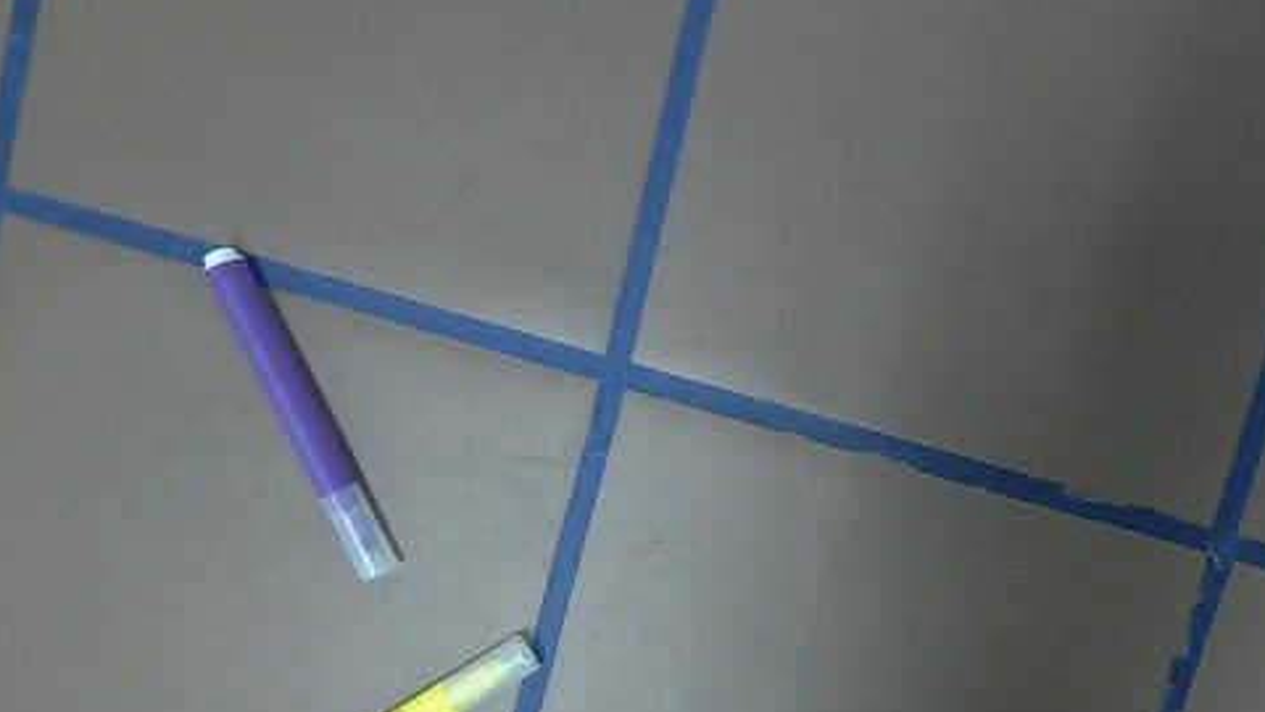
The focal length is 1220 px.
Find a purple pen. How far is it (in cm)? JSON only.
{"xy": [246, 301], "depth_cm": 45.0}
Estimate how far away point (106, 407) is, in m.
0.467
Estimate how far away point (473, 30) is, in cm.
44.6
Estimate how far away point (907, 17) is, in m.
0.442
